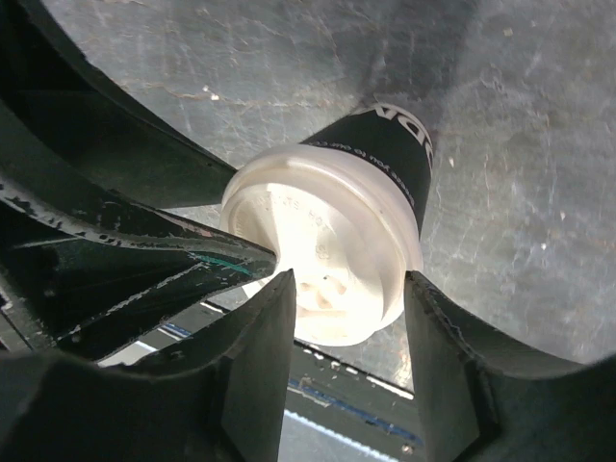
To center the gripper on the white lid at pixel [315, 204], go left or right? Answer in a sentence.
To line up with the white lid at pixel [315, 204], the gripper must shift left.
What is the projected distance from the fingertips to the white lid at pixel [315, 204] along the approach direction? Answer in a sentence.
The fingertips would draw even with the white lid at pixel [315, 204] after a forward move of 0.017 meters.
